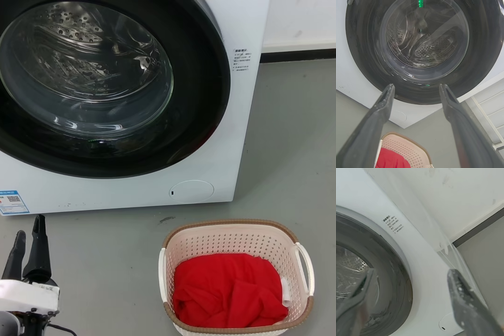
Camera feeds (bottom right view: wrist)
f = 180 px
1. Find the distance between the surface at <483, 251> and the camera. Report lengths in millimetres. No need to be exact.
The camera is 984mm from the surface at <483, 251>.
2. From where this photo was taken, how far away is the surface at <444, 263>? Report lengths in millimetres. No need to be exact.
The camera is 522mm from the surface at <444, 263>.
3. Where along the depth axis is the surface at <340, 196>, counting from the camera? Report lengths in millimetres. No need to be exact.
Depth: 422mm.
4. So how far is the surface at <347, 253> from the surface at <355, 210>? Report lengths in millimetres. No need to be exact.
That's roughly 155mm.
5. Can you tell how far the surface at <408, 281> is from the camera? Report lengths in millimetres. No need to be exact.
I'd say 477mm.
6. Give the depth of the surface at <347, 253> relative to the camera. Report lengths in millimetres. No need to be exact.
Depth: 531mm.
